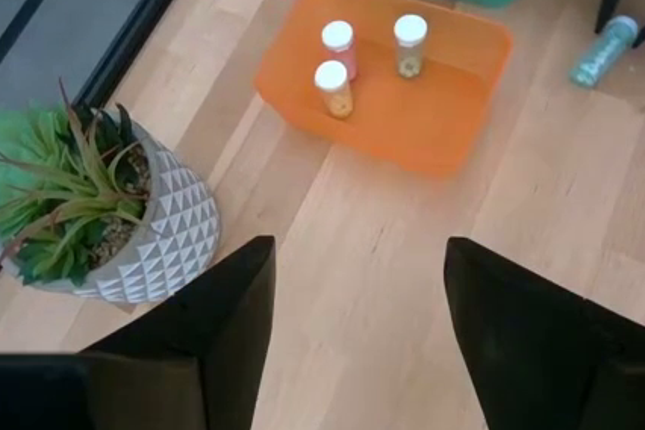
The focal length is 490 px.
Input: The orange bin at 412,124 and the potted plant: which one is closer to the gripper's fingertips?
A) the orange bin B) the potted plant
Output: B
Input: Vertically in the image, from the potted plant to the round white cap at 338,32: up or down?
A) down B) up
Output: B
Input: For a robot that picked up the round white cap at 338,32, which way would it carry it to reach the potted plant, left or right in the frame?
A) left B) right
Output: A
